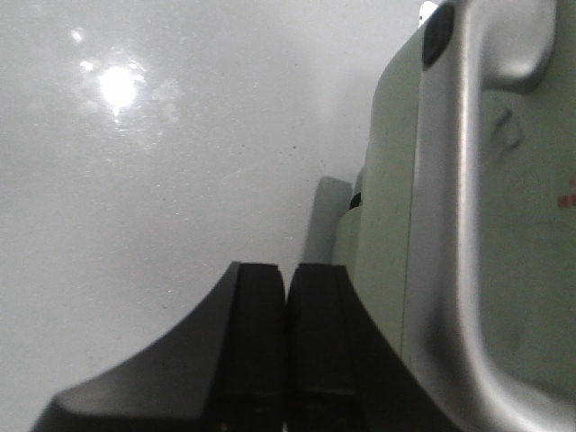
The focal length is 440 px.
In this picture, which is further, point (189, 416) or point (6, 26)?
point (6, 26)

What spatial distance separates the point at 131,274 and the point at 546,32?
0.26 metres

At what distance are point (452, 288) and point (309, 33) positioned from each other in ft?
1.09

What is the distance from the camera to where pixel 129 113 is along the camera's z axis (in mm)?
318

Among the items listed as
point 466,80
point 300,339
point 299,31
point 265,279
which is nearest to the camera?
point 300,339

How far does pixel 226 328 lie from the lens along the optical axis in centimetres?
8.6

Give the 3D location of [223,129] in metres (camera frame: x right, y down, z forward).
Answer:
(-0.051, -0.054, 0.347)

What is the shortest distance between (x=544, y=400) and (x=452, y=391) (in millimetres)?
27

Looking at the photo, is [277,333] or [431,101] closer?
[277,333]

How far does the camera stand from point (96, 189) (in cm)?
29.6

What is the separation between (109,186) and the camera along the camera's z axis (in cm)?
29.9

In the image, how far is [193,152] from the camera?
33.1cm

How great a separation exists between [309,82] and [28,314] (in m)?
0.28

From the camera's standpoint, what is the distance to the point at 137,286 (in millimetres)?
292

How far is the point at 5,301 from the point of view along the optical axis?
0.851ft

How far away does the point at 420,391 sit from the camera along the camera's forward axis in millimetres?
74

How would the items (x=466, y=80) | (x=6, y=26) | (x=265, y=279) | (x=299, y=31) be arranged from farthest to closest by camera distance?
(x=299, y=31) > (x=6, y=26) > (x=466, y=80) > (x=265, y=279)

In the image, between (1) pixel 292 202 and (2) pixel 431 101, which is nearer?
(2) pixel 431 101

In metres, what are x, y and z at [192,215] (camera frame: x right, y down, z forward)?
(-0.069, 0.013, 0.319)

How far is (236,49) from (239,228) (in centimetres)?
15.1

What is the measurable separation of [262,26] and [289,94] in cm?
6.5

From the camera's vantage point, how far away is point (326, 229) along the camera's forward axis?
14.32 inches

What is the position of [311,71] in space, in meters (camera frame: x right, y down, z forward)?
(0.021, -0.113, 0.397)
